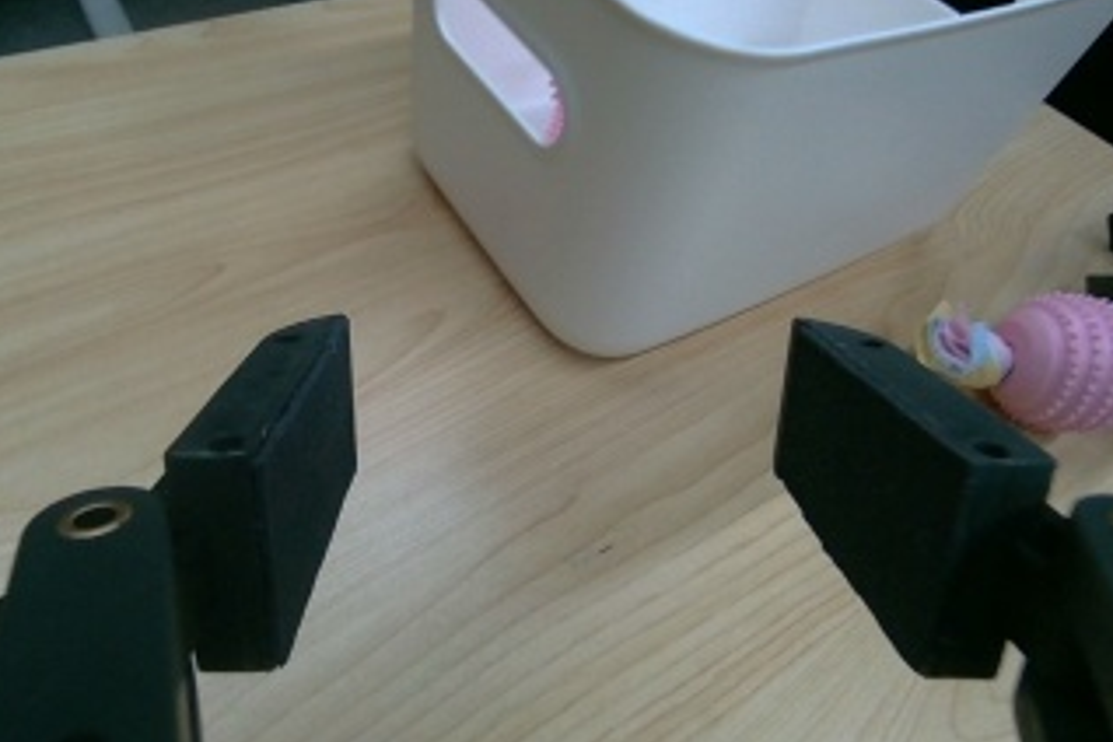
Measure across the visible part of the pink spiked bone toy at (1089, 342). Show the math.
Actual size: about 5.2 cm
Endpoints: (1070, 427), (1100, 297)
Size in pixels = sqrt((1100 - 1070)^2 + (427 - 297)^2) = 133 px
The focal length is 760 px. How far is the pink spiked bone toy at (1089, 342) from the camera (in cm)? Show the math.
Distance from the camera = focal length * actual size / size in pixels = 760 * 5.2 / 133 = 29.7 cm
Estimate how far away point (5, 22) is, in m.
1.417
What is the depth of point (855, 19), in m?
0.403
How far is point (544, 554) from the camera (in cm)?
25.7
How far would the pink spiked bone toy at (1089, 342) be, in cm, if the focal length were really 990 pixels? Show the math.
Distance from the camera = focal length * actual size / size in pixels = 990 * 5.2 / 133 = 38.7 cm
